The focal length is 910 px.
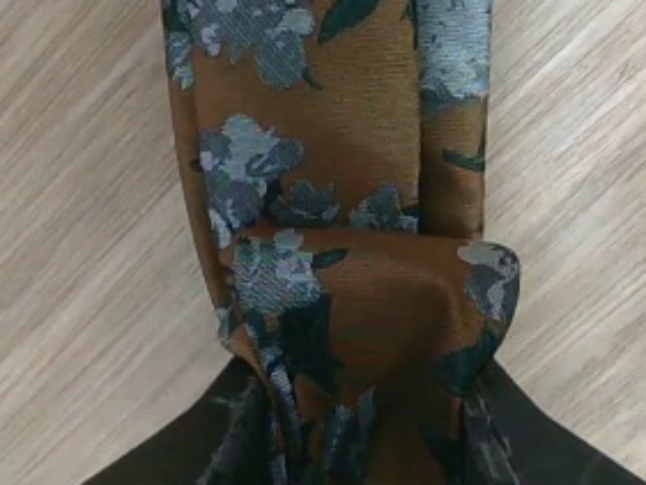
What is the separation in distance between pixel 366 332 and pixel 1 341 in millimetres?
71

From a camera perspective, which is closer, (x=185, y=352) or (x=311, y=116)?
(x=311, y=116)

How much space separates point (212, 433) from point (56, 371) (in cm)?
7.1

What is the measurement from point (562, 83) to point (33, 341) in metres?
0.098

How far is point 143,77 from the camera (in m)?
0.140

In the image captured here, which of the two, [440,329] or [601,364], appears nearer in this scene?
[440,329]

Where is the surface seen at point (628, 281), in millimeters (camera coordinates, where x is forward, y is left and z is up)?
(147, -51, -7)

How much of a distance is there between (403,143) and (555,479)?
5.8 centimetres

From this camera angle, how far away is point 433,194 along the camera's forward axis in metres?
0.136

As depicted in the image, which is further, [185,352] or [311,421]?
[185,352]

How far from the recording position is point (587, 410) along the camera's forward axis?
156mm

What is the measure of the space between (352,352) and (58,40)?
6.5 cm

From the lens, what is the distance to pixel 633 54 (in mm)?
133

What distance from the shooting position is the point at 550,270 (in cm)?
14.7

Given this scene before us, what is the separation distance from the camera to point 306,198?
131 mm

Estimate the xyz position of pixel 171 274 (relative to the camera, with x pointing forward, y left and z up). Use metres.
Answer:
(0.152, 0.025, -0.005)

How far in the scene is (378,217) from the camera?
131 mm

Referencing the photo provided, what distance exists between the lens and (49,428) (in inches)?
6.48

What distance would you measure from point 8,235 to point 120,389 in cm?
3.3

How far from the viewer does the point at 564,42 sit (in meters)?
0.133

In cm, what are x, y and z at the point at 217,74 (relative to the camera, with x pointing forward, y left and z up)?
(12.7, 1.5, 2.3)
